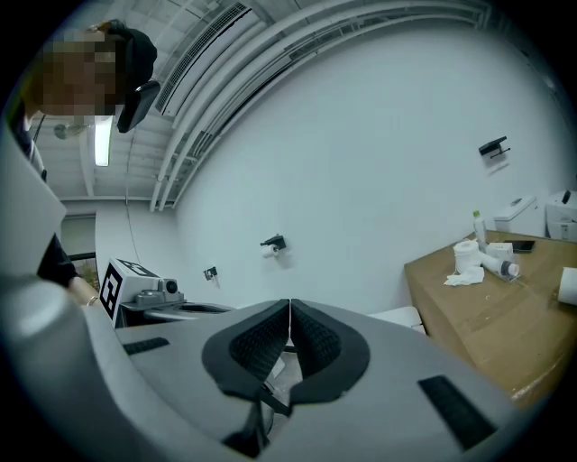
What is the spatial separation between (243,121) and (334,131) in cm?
104.6

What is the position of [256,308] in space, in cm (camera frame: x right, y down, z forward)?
(-2.3, 5.3, 8.6)

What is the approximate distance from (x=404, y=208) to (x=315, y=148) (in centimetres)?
69.4

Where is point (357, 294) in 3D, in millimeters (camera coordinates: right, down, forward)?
(444, 409, 795)

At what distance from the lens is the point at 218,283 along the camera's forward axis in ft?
5.199

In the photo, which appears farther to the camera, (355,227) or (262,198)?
(262,198)

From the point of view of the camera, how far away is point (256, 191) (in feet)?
3.767

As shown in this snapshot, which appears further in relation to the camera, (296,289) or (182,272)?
(182,272)

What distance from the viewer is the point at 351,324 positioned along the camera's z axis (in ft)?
0.204

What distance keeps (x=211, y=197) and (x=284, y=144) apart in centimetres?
111.1

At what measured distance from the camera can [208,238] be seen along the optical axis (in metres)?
1.607

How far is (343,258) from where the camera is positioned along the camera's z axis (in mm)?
833

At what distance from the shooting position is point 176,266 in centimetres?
201.7

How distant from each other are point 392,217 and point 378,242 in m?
0.166

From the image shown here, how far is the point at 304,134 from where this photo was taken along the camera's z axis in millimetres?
893

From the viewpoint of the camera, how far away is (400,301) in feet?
2.151

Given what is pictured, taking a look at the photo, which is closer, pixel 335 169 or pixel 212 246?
pixel 335 169
